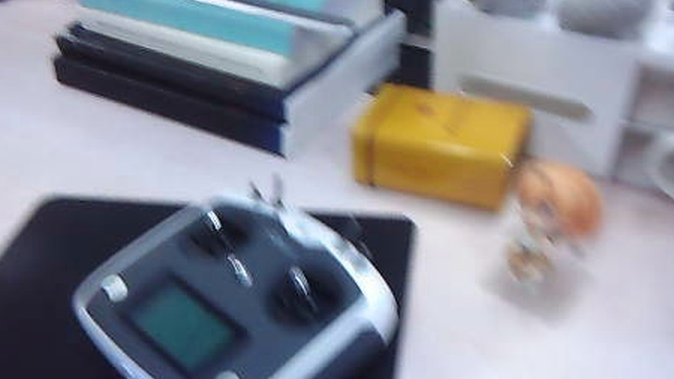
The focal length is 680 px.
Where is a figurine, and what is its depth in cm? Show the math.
Location: (560, 201)
Opposite edges: (548, 272), (564, 164)
Size in pixels = √((564 − 548)² + (272 − 164)²) = 109 px
Actual size ≈ 7.6 cm
Depth = focal length × actual size ÷ size in pixels = 680 × 7.6 ÷ 109 = 47.4 cm
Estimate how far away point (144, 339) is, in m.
0.41
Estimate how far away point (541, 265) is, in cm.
47.1
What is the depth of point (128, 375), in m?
0.41
